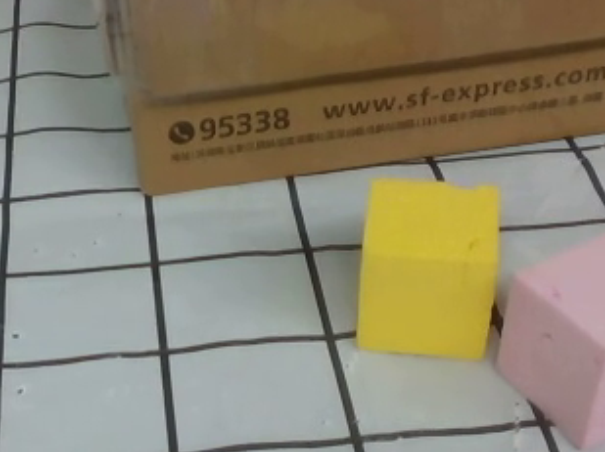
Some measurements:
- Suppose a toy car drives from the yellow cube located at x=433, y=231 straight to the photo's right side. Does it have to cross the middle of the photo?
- no
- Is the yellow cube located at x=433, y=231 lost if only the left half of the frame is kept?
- yes
